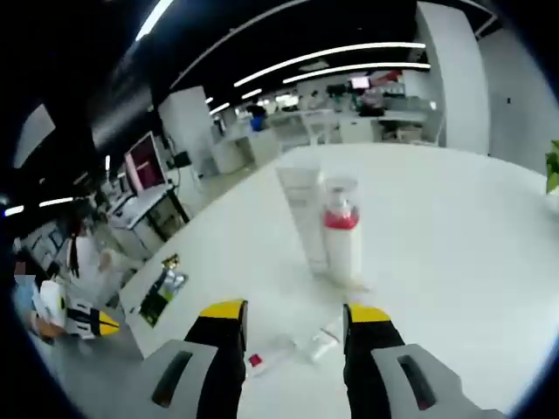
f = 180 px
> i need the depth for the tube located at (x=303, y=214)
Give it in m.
0.24 m
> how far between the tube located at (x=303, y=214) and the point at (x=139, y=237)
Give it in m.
1.80 m
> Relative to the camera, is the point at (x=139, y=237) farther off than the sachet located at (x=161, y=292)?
yes
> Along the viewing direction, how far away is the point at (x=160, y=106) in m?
2.99 m
